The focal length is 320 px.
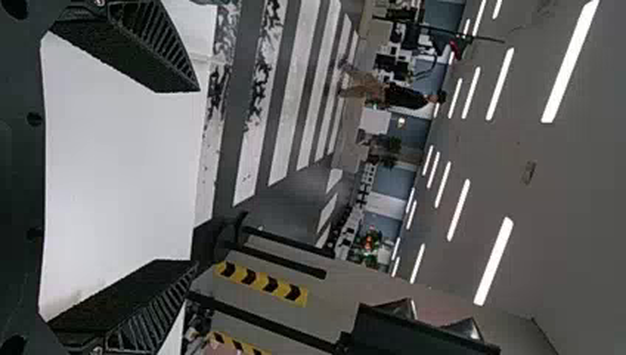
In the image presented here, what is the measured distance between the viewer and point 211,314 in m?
2.633

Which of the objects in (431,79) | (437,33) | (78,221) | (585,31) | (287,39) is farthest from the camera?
(431,79)

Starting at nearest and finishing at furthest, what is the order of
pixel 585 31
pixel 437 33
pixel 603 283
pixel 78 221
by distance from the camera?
pixel 78 221
pixel 603 283
pixel 585 31
pixel 437 33

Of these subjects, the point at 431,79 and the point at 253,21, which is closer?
the point at 253,21

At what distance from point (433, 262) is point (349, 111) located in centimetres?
379.7

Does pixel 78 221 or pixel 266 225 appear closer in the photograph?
pixel 78 221

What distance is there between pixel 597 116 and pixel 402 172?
1277.0 cm

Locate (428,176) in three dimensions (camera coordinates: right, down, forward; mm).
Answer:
(4102, 26, 11347)

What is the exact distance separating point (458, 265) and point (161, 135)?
5.734 metres

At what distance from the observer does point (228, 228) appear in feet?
8.513

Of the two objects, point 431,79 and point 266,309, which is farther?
point 431,79

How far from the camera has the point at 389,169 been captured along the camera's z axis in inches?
608.45

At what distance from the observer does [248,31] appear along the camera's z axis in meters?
2.179

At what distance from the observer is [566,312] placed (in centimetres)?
241.2

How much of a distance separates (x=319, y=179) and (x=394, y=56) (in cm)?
471.1

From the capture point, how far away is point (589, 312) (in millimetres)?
2183

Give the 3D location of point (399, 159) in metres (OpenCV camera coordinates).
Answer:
(4.084, -0.807, 15.193)

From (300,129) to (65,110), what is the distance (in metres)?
3.594

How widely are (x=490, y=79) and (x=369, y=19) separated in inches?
107.10

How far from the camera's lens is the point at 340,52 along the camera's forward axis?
193.52 inches

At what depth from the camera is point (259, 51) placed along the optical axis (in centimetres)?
238.8

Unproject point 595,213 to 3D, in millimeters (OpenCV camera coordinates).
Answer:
(2124, 284, 2385)

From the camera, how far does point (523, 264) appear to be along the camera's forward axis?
3.232 m
